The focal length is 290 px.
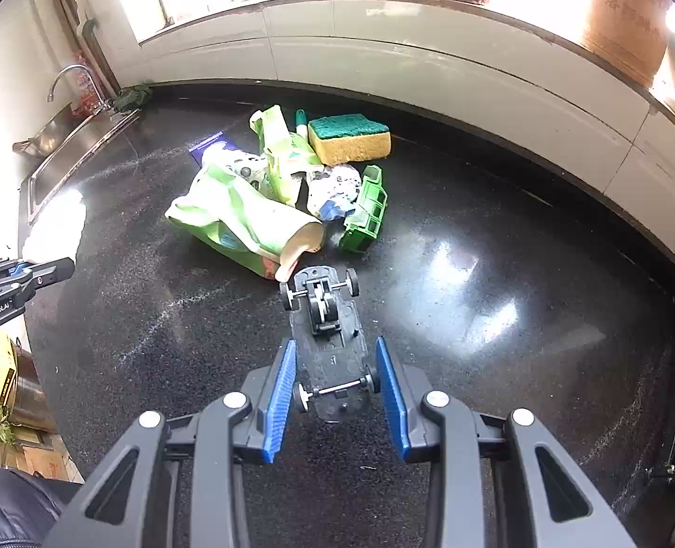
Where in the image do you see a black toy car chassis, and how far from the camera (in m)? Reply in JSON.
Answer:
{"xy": [327, 339], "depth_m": 0.120}

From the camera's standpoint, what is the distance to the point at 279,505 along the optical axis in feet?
0.469

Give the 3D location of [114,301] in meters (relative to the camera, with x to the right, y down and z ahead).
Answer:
(-0.232, 0.029, 0.233)

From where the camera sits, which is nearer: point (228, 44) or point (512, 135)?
point (512, 135)

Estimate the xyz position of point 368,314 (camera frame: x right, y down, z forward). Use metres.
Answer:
(0.022, 0.029, 0.207)

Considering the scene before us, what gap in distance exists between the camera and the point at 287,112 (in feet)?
1.182

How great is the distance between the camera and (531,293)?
20.1 centimetres

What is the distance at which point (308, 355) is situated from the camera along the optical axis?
0.390ft

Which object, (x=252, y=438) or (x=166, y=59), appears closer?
(x=252, y=438)

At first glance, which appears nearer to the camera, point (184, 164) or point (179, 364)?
point (179, 364)

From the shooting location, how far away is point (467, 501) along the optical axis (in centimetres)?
4.0

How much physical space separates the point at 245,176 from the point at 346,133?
0.107 meters

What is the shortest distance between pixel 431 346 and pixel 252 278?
15.0 centimetres

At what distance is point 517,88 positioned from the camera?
187 mm

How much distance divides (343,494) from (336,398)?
0.098 m

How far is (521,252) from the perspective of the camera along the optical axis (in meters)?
0.220

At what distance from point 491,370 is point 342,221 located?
0.564 feet

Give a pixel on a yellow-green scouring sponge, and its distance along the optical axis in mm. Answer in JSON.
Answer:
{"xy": [352, 139], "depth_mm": 226}

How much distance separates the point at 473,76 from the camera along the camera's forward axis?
8.11 inches
